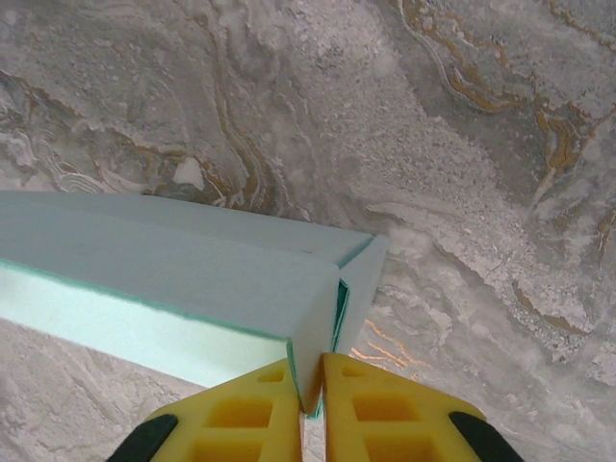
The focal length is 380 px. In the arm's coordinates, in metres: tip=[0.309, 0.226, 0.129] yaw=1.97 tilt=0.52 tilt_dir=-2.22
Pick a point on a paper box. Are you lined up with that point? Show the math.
Paper box: at (202, 294)
Going straight down, the gripper lands at: (368, 300)
Error right in the picture: about -0.023 m
Error up in the picture: about 0.020 m
Picture right, in the arm's axes = (cos(yaw), sin(yaw)) = (cos(1.97), sin(1.97)) = (-0.389, 0.921)
Picture up, in the arm's axes = (-sin(yaw), cos(yaw)) = (-0.921, -0.389)
Move = error right * picture right + error up * picture up = -0.023 * (-0.389, 0.921) + 0.020 * (-0.921, -0.389) = (-0.009, -0.029) m
Goal = tip + move = (0.309, 0.226) + (-0.009, -0.029) = (0.300, 0.197) m
Distance to move = sqrt((-0.009)^2 + (-0.029)^2) = 0.030 m
Lined up (within 0.02 m)? 0.030 >= 0.02, so no
